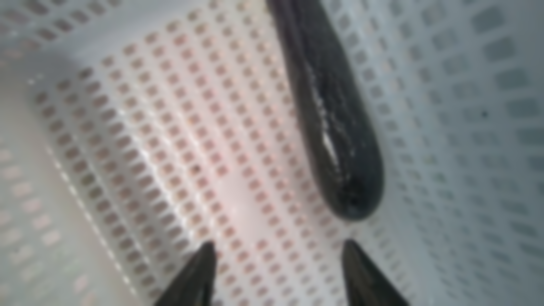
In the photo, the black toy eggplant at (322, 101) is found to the right of the gripper.
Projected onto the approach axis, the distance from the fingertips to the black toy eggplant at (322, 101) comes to 52 mm.
